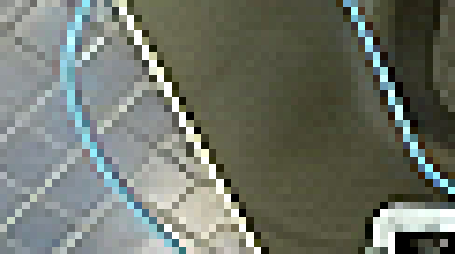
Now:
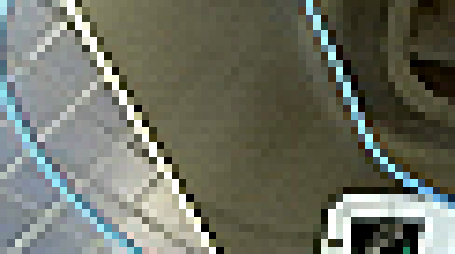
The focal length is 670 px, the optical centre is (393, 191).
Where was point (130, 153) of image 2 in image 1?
[162, 161]
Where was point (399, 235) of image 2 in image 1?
[444, 243]
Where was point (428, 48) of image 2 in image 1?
out of view
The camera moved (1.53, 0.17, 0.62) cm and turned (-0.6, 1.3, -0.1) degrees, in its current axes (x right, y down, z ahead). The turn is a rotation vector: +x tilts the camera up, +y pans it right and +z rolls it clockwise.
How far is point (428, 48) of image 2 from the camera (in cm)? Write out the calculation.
In image 1: out of view, so can't triangulate
Estimated depth ~ 36.5 cm
